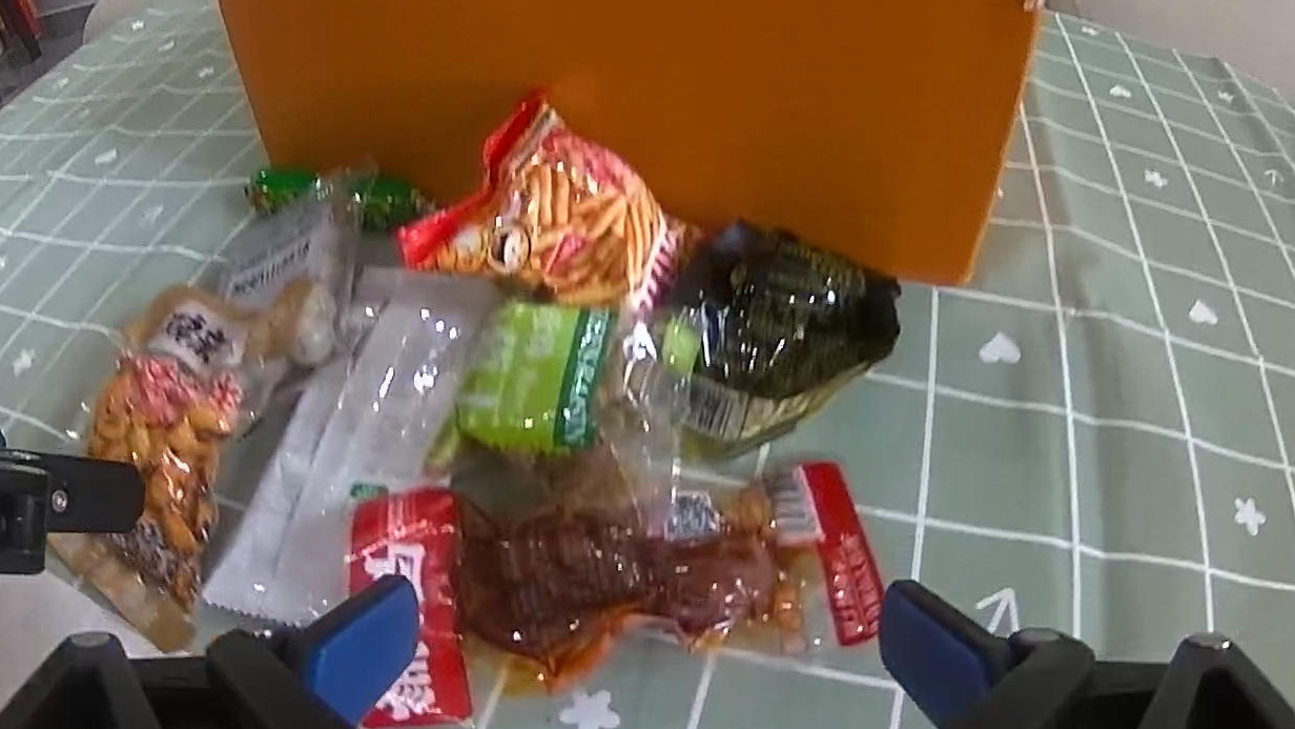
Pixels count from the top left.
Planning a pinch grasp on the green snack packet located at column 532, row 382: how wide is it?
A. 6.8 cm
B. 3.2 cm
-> B.
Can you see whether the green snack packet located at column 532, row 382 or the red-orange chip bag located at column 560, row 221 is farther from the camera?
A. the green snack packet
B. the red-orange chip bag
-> B.
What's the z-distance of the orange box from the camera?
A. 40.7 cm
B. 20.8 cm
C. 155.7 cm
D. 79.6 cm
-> B.
